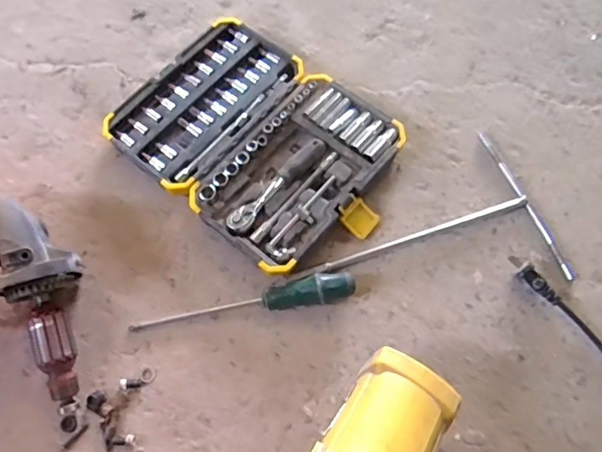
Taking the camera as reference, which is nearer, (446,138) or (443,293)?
(443,293)

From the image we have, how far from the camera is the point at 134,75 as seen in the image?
0.67m

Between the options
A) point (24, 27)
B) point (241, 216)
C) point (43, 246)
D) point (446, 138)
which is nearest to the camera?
point (43, 246)

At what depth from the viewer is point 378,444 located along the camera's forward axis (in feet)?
1.28

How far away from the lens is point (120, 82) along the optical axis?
663 millimetres

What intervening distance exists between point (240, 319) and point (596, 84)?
1.775 feet

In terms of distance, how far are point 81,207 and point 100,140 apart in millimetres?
92

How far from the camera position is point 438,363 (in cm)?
52.7

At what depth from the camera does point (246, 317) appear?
1.764 feet

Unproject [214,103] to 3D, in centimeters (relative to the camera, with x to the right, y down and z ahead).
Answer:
(-10.9, -15.3, 61.6)

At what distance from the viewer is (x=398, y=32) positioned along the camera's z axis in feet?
2.28

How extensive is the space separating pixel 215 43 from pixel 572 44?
0.47 m

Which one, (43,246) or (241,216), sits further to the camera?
(241,216)

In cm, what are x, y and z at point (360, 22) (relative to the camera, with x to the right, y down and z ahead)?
(8.1, -28.3, 70.2)

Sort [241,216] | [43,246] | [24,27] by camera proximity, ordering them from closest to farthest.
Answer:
[43,246]
[241,216]
[24,27]

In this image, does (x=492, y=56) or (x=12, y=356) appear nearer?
(x=12, y=356)

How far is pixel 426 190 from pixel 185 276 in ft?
0.98

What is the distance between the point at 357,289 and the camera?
1.799 ft

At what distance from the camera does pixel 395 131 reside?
1.960 feet

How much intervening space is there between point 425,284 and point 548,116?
27.8 cm

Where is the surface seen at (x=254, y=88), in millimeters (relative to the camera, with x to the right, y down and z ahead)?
(-59, -172, 623)

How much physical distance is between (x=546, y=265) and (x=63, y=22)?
2.343 ft

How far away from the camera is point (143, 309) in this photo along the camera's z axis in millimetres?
537
